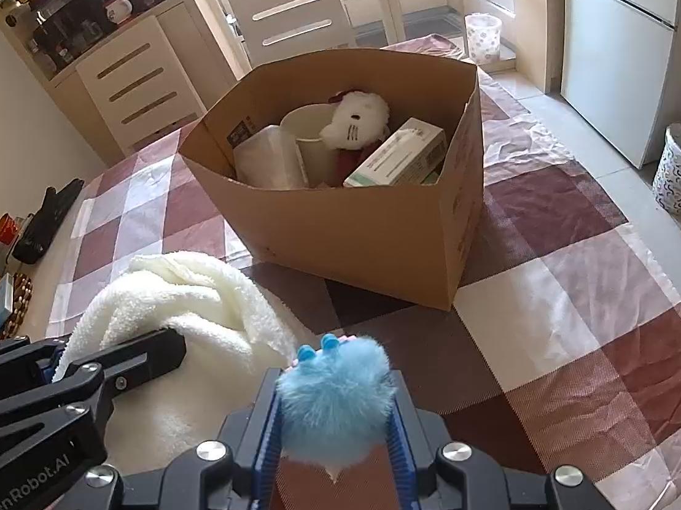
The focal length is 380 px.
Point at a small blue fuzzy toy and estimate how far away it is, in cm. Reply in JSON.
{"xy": [338, 393], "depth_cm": 9.8}
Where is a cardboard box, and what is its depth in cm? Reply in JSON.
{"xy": [399, 241], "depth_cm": 25.9}
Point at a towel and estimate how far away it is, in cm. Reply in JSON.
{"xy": [232, 327], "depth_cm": 17.6}
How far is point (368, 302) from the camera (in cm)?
35.7
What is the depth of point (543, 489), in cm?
6.4
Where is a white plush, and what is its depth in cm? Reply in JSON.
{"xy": [361, 114], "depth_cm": 31.8}
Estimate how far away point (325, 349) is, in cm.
10.7
